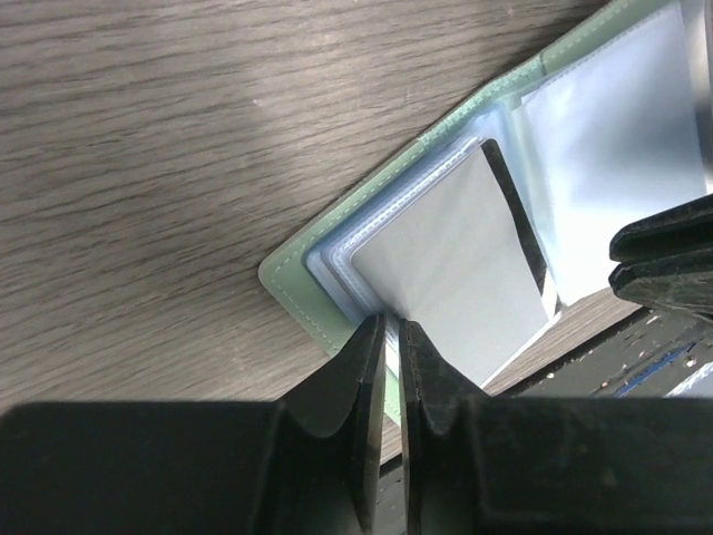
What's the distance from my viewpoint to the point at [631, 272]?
The distance between the lens and the point at [631, 272] is 5.2 inches.
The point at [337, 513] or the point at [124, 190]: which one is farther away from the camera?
For the point at [337, 513] versus the point at [124, 190], the deeper object is the point at [124, 190].
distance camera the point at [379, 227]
The point at [379, 227] is at a depth of 5.2 inches.
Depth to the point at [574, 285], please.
Seen from the camera, the point at [574, 285] lies at a depth of 7.3 inches.
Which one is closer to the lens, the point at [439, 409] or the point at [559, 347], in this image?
Between the point at [559, 347] and the point at [439, 409], the nearer to the camera turns out to be the point at [439, 409].
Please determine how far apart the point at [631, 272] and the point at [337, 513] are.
The straight-line distance between the point at [631, 272] and the point at [337, 513] is 4.4 inches.
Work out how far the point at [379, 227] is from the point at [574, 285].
The segment joining the point at [379, 227] and the point at [574, 285] has a length of 3.9 inches.
